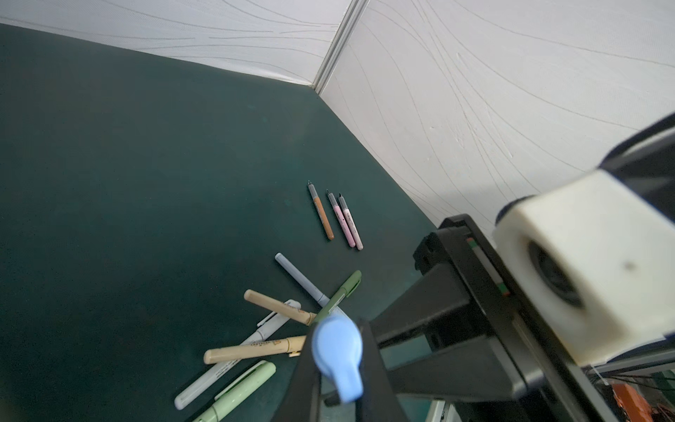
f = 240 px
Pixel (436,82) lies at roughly 61.8cm from the camera.
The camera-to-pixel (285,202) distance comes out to 39.9cm.
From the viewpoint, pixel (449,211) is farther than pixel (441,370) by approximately 56.3cm.
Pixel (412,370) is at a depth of 10.2cm.
